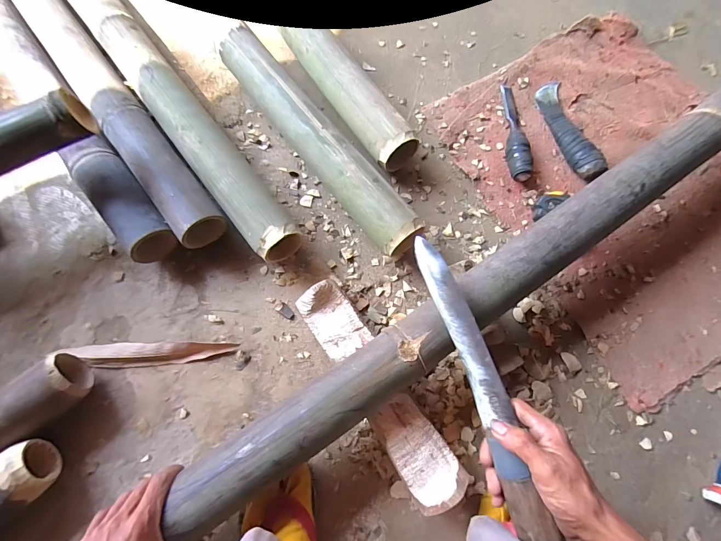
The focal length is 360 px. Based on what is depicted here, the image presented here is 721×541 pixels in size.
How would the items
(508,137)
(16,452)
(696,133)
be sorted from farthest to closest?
(508,137)
(696,133)
(16,452)

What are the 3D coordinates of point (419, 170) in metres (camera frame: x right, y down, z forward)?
(0.098, -0.166, 0.594)

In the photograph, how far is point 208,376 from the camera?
50.8cm

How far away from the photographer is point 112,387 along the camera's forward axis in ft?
1.636

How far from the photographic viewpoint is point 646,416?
0.493 meters

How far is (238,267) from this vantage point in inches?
21.44

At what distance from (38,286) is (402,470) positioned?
581mm

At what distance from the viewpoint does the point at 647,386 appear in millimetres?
500

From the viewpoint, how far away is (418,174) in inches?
23.31

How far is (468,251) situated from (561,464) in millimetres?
320

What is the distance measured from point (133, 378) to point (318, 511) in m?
0.311

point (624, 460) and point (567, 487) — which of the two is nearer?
point (567, 487)

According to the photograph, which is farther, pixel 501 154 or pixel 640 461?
pixel 501 154

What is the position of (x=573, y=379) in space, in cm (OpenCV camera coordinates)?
(30.1, 15.4, 50.7)

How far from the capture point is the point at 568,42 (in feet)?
2.160

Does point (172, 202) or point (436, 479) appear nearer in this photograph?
point (436, 479)

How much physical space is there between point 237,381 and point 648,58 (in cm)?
89.4

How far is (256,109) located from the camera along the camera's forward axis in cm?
61.6

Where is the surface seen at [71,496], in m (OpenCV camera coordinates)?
(-0.369, 0.289, 0.459)

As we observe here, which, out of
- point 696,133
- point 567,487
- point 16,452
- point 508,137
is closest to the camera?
point 567,487

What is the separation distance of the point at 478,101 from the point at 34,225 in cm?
73.4

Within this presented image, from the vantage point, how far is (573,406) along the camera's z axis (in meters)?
0.498

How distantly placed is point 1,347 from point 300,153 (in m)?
0.511
